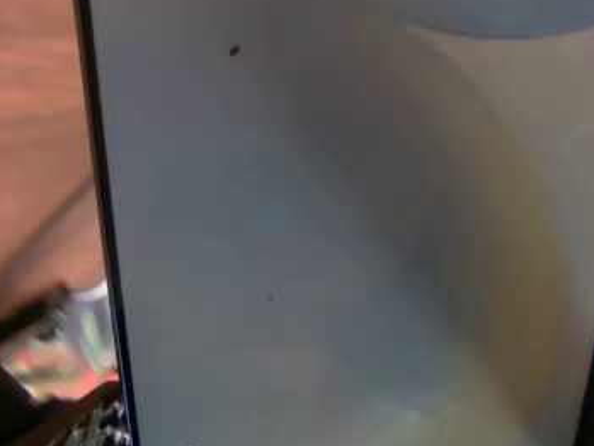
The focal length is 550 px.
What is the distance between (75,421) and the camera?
0.261 feet

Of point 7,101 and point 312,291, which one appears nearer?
point 312,291

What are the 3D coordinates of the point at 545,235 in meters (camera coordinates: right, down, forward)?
(0.035, 0.002, 0.074)

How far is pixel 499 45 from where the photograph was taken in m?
0.067

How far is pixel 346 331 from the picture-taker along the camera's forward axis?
0.272 ft

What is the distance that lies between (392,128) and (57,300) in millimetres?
679

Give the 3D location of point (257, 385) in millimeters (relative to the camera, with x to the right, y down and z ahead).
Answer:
(-6, 25, 88)

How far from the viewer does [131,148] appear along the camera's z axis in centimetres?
7.8

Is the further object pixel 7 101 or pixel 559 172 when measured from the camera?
pixel 7 101

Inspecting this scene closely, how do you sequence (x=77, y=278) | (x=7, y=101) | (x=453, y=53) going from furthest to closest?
(x=77, y=278)
(x=7, y=101)
(x=453, y=53)

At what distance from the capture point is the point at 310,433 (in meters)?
0.090

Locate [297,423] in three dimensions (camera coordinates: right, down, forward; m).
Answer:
(0.000, 0.032, 0.089)

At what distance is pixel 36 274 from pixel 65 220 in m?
0.100

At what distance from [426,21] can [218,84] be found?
28 mm

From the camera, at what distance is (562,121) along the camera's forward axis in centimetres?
6.9

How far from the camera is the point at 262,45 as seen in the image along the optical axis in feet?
0.234

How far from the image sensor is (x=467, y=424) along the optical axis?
0.282ft

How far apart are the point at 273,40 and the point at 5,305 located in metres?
0.601

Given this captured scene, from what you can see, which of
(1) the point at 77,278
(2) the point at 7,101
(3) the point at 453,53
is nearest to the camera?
(3) the point at 453,53

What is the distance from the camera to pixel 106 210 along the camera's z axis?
0.081 m

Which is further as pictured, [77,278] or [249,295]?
[77,278]

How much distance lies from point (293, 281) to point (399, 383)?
2.3 centimetres
